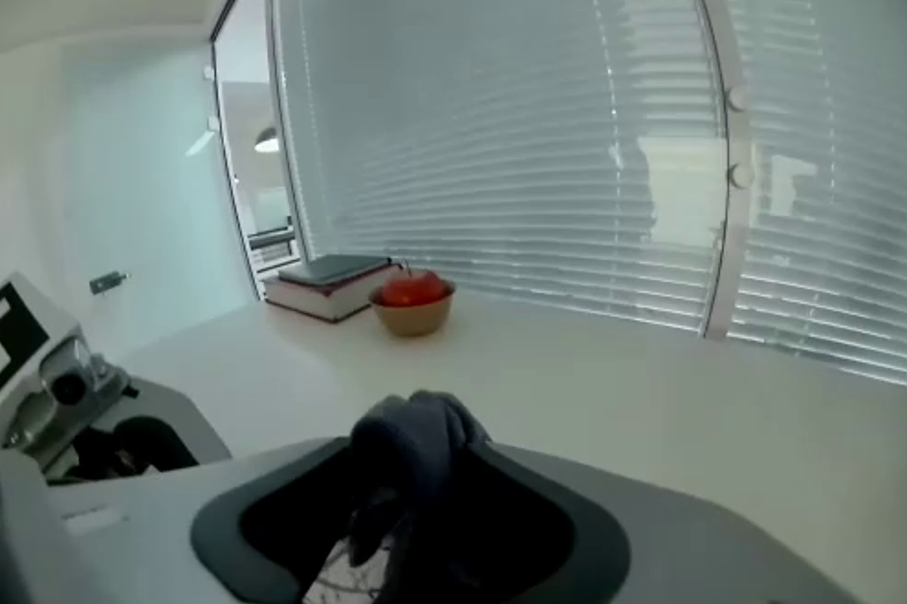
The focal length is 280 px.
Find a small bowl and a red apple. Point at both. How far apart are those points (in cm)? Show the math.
Small bowl: pixel (402, 319), depth ≈ 32.6 cm
Red apple: pixel (418, 288), depth ≈ 32.8 cm
Gap across the image ≈ 4.2 cm
Depth gap = 32.8 − 32.6 = 0.2 cm
Total distance = √(gap across the image² + depth gap²) = √(4.2² + 0.2²) = 4.2 cm
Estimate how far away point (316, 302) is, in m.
0.43
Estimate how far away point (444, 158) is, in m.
0.50
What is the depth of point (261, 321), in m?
0.47
